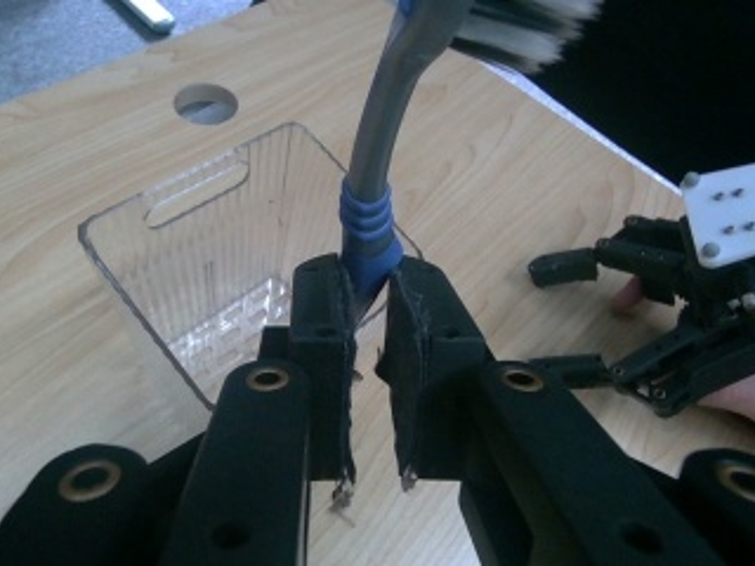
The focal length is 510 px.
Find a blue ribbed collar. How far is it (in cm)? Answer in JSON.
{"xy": [371, 222], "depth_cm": 9.7}
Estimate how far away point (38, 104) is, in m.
0.379
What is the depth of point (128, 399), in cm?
27.2
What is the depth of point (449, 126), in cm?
43.1
